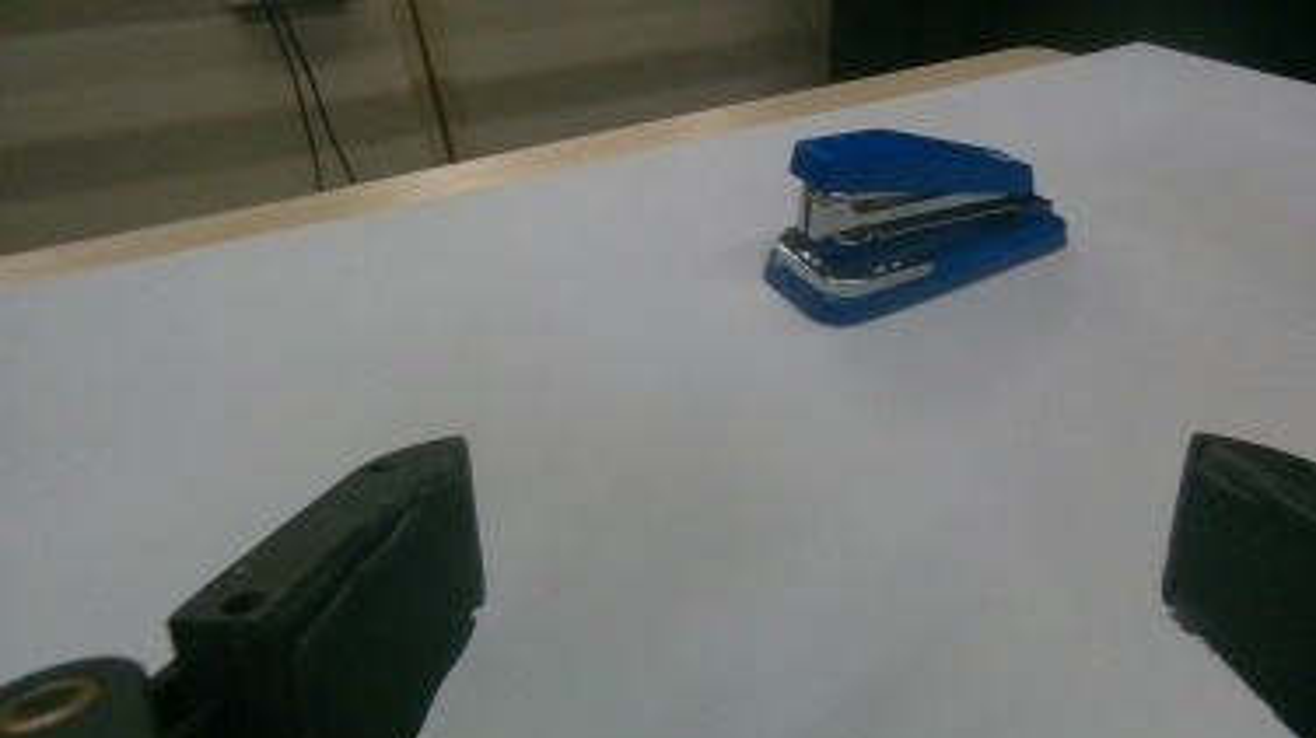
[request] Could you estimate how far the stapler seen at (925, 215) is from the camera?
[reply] approx. 30.6 centimeters
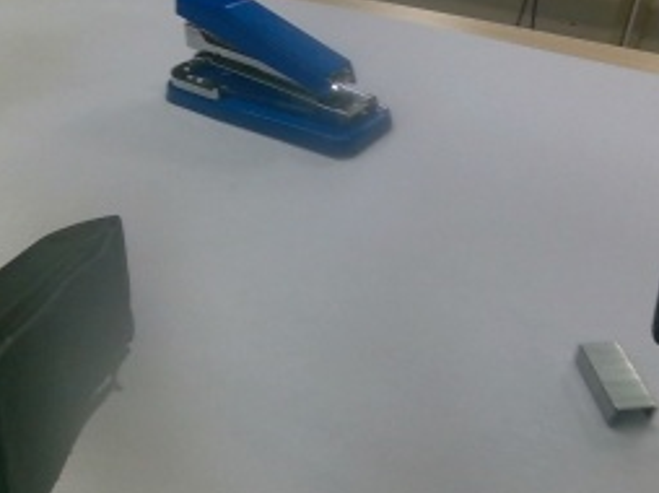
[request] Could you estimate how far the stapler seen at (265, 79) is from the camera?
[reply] approx. 30.3 centimeters
